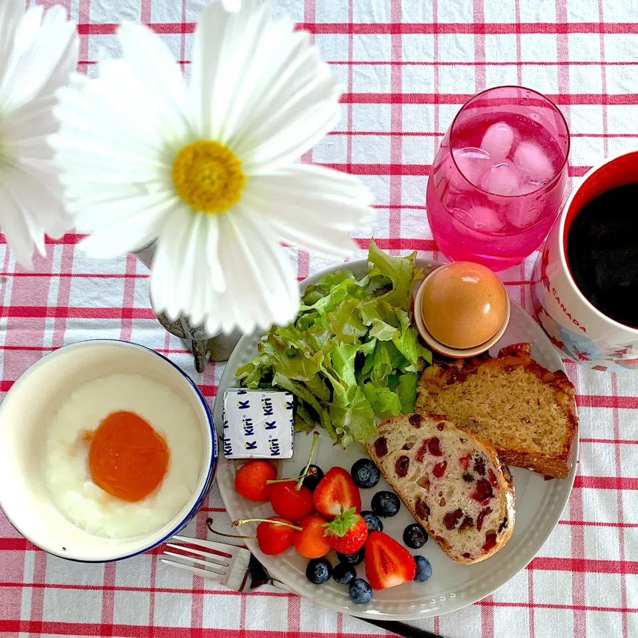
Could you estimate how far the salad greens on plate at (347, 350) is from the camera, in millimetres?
638 millimetres

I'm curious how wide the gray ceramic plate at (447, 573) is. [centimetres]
22.5 centimetres

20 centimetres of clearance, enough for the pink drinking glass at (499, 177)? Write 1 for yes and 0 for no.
1

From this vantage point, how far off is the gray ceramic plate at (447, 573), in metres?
0.652 metres

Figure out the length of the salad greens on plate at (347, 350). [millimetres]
133 millimetres

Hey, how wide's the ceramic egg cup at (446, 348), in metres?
0.055 metres

